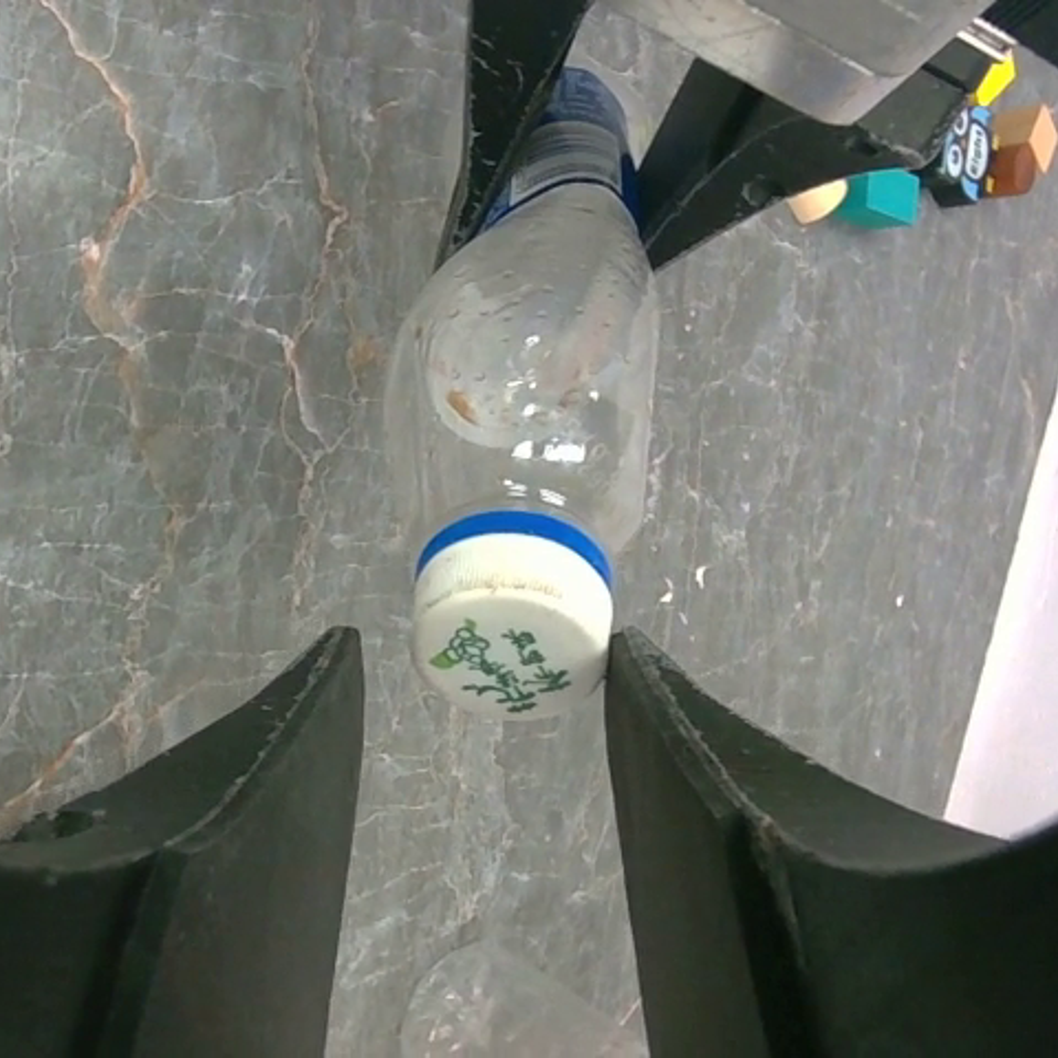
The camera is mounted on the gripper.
Question: Is it the bottle at (521,373) or the label at (578,142) that's closer to the camera?
Answer: The bottle.

Question: For my lab report, what is the width of the white cap at (514,605)? No need to be exact. Write numbers in words.
Answer: Three centimetres.

Question: Give me the depth of the white cap at (514,605). No need to be exact. Write numbers in words.
Answer: Fourteen centimetres.

